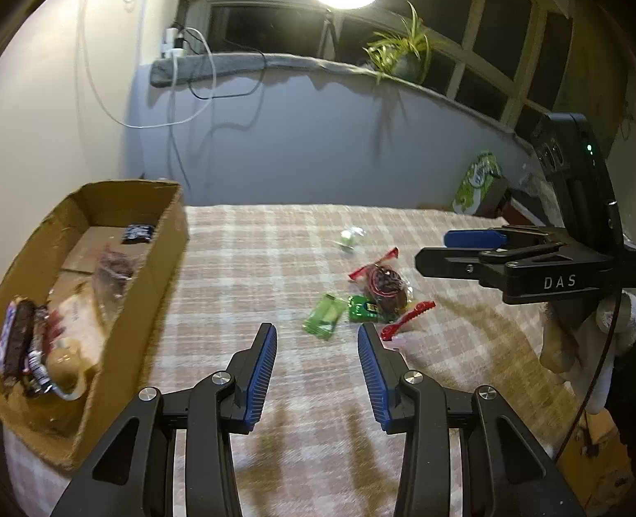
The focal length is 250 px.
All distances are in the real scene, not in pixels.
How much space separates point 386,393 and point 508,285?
0.261 feet

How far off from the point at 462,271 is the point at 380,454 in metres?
0.137

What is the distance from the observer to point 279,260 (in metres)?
0.255

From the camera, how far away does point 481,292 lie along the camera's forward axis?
278 millimetres

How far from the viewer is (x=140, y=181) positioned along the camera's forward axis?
0.211 meters

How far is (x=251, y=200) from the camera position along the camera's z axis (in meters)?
0.759

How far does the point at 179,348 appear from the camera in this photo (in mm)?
168

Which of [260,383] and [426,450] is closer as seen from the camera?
[426,450]

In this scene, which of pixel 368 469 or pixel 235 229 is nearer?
pixel 368 469

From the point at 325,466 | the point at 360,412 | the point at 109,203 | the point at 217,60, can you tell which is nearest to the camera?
the point at 325,466

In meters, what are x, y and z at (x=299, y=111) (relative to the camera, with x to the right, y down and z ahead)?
(-0.049, -0.395, 0.597)

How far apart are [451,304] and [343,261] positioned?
13.4 centimetres

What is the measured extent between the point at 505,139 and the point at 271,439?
1.215 metres

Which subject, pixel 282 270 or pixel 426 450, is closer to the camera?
pixel 426 450

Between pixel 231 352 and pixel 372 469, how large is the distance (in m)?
0.137

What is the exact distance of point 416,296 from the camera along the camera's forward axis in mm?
256

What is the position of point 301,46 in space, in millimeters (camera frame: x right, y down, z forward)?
(-87, -1130, 998)

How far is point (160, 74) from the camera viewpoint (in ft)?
1.319

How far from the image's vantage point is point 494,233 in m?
0.177

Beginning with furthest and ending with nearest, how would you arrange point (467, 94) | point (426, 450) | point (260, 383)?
1. point (467, 94)
2. point (260, 383)
3. point (426, 450)

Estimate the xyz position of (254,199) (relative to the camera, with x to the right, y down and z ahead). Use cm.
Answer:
(-19.6, -18.5, 76.0)

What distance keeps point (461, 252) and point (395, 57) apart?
2.137 ft

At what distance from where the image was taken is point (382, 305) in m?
0.214
